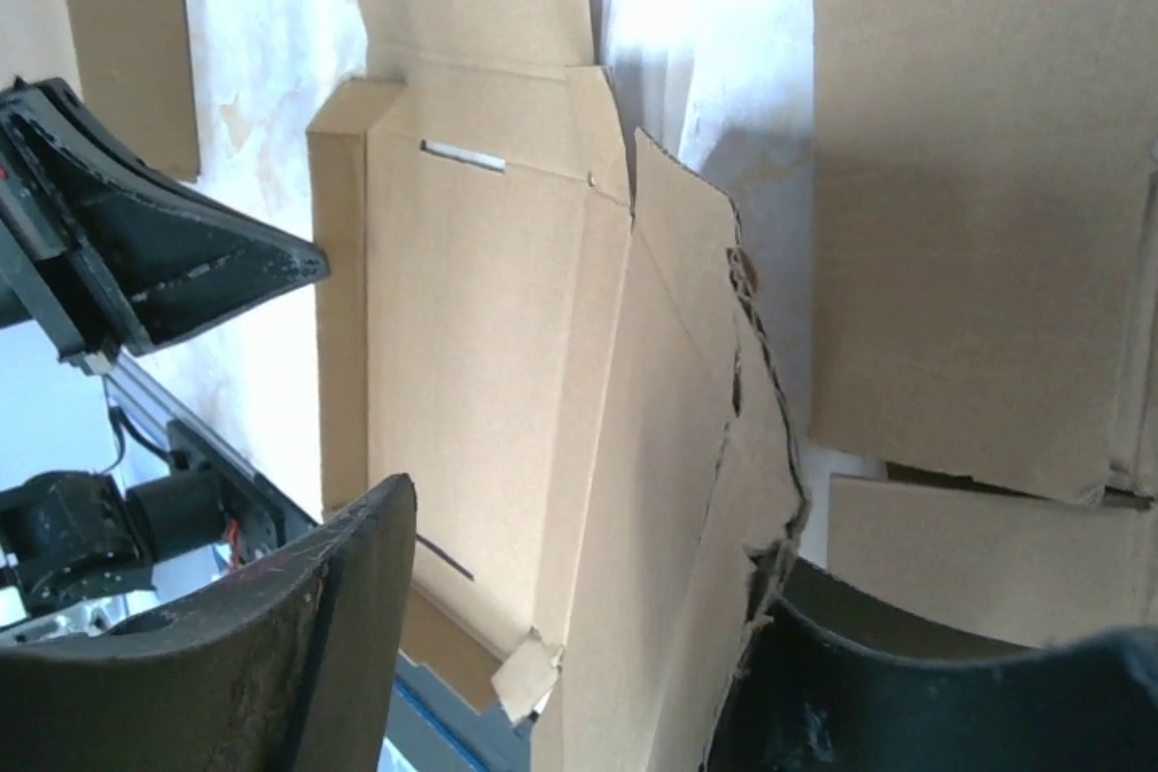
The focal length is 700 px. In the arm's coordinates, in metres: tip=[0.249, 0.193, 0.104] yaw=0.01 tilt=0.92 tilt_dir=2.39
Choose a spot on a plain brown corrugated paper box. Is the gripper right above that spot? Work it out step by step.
Plain brown corrugated paper box: pixel (1022, 362)
Going straight down, the gripper lands at: (749, 396)
Error right in the image ≈ 0.074 m
Error up in the image ≈ 0.030 m
Image right, in the arm's axes = (cos(yaw), sin(yaw)) = (cos(0.01), sin(0.01)) = (1.000, 0.010)
Image up, in the arm's axes = (-sin(yaw), cos(yaw)) = (-0.010, 1.000)
Move = error right × image right + error up × image up = 0.074 × (1.000, 0.010) + 0.030 × (-0.010, 1.000) = (0.074, 0.031) m
Target = tip + move = (0.249, 0.193) + (0.074, 0.031) = (0.323, 0.224) m
Distance to move = √(0.074² + 0.031²) = 0.080 m
Lined up (within 0.02 m)? 0.080 ≥ 0.02, so no
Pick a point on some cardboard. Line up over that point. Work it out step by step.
Cardboard: pixel (1034, 571)
Going straight down, the gripper lands at: (749, 396)
Error right in the image ≈ 0.083 m
Error up in the image ≈ -0.013 m
Image right, in the arm's axes = (cos(yaw), sin(yaw)) = (cos(0.01), sin(0.01)) = (1.000, 0.010)
Image up, in the arm's axes = (-sin(yaw), cos(yaw)) = (-0.010, 1.000)
Move = error right × image right + error up × image up = 0.083 × (1.000, 0.010) + (-0.013) × (-0.010, 1.000) = (0.083, -0.012) m
Target = tip + move = (0.249, 0.193) + (0.083, -0.012) = (0.332, 0.181) m
Distance to move = √(0.083² + (-0.012)²) = 0.084 m
Already lined up (within 0.02 m)? 0.084 ≥ 0.02, so no
